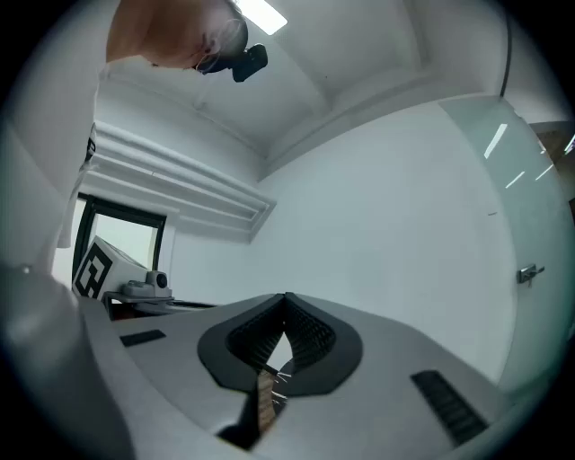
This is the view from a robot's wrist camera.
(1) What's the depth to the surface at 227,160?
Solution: 1.7 meters
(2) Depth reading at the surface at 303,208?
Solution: 1.3 meters
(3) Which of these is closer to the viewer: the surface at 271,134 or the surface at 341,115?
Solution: the surface at 341,115
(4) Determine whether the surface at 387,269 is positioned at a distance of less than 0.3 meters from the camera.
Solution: no
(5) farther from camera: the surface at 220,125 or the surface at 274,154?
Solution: the surface at 274,154
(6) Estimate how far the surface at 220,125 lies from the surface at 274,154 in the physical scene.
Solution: 1.0 meters
